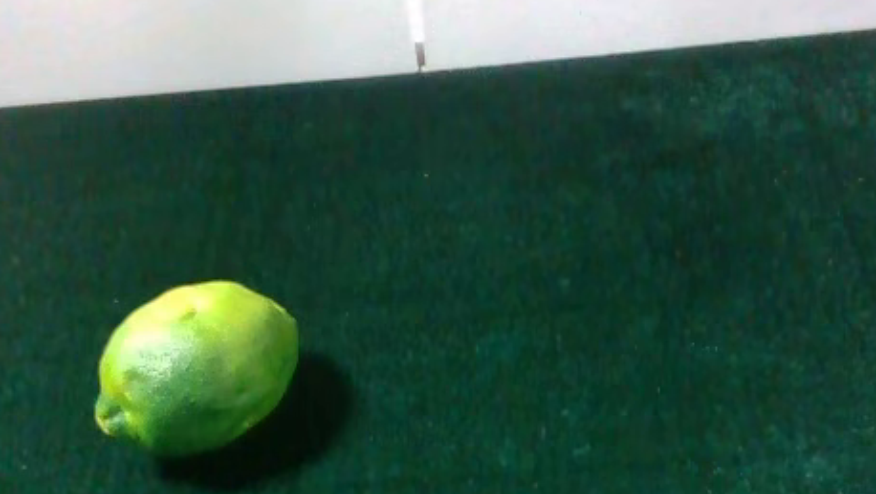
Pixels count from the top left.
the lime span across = 2.7 in.
